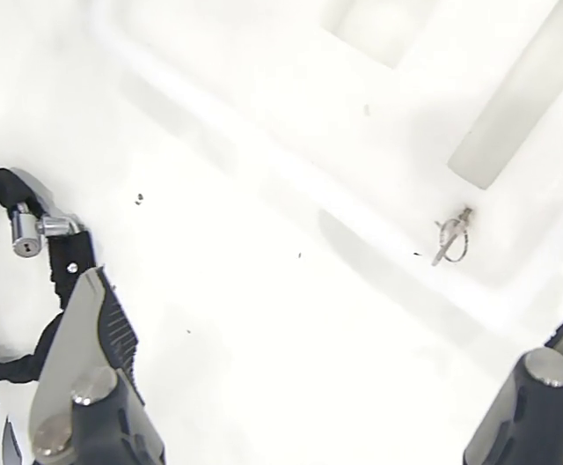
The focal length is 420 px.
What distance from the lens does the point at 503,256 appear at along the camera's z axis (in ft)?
0.615

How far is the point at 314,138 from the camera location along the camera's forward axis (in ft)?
0.742

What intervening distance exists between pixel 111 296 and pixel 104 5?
0.753 ft

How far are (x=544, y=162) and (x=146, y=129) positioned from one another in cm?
25.9

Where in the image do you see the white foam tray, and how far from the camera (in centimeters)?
[279,88], 23.3 centimeters

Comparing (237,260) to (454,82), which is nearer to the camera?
(454,82)

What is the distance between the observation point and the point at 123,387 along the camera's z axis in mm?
90

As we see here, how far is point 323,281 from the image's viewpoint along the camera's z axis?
0.272 m

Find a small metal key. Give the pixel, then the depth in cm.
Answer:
(451, 236), 19.9 cm

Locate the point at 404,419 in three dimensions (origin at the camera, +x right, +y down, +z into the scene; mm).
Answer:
(77, 121, 259)

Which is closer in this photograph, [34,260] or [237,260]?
[237,260]

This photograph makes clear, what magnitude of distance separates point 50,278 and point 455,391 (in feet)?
1.014

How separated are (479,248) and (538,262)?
0.090 feet

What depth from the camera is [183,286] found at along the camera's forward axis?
1.056 ft

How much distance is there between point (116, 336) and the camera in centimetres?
10.7

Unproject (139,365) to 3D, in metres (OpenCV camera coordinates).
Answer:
(-0.117, 0.109, 0.355)

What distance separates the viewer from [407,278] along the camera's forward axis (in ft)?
0.809

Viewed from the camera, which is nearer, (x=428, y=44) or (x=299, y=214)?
(x=428, y=44)

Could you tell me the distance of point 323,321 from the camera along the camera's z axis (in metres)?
0.276
